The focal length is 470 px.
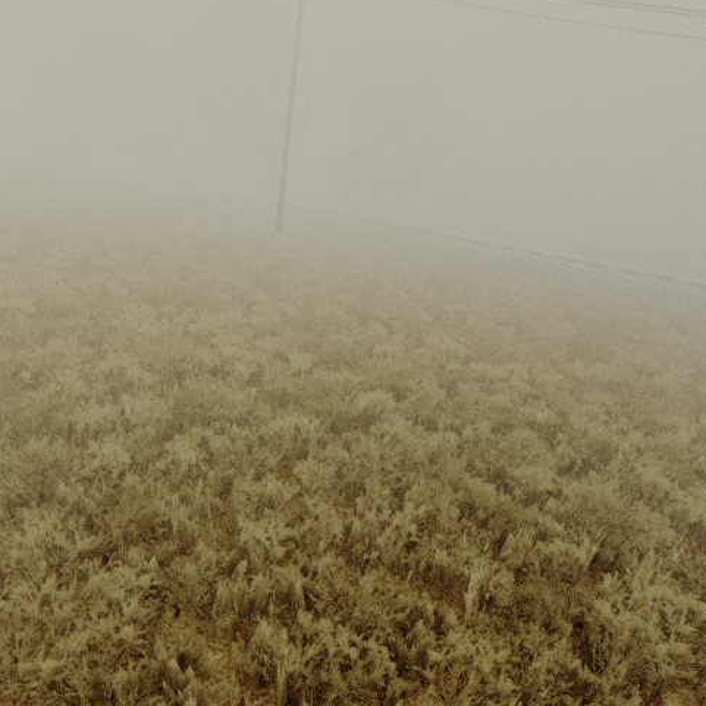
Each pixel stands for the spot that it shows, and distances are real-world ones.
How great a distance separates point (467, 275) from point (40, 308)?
16.3 m

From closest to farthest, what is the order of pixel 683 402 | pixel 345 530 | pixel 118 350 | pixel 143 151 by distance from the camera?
pixel 345 530
pixel 118 350
pixel 683 402
pixel 143 151

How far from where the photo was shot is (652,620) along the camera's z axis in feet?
12.4

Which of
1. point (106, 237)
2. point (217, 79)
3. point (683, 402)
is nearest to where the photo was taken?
point (683, 402)

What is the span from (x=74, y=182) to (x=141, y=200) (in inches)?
348

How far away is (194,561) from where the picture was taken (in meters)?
3.95

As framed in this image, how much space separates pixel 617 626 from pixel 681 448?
4.49m

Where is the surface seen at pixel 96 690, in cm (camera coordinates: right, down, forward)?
(-162, 213, 293)

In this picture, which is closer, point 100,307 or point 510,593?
point 510,593

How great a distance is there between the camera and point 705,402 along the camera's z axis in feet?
30.5

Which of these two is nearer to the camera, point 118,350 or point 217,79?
point 118,350

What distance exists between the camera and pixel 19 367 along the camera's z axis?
21.0 feet

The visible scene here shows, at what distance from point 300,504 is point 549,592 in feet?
8.36

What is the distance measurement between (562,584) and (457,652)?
2.02m

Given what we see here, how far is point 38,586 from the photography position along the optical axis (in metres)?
3.50

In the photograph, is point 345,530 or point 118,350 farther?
point 118,350

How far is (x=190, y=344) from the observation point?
733 centimetres

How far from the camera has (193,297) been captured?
1024cm

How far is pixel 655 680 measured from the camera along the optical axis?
360cm
